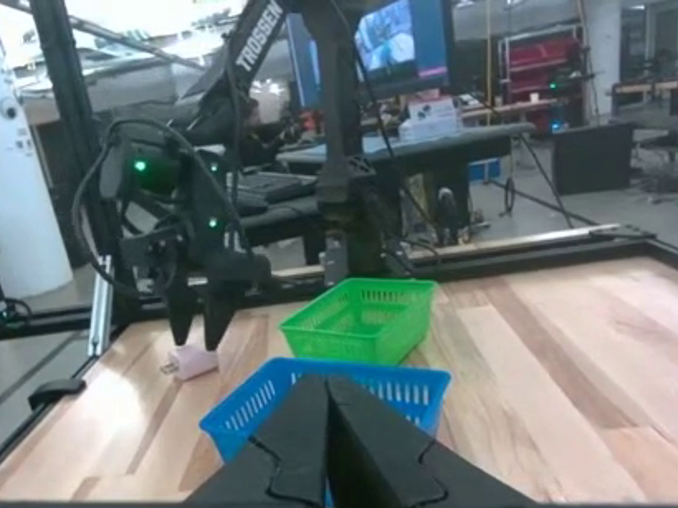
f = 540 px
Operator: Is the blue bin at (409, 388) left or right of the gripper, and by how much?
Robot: Right 3.6 in.
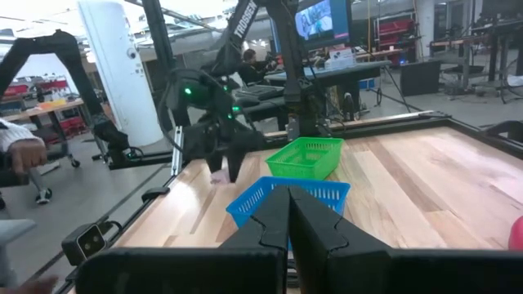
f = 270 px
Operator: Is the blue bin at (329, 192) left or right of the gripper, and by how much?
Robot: Right 3.6 in.
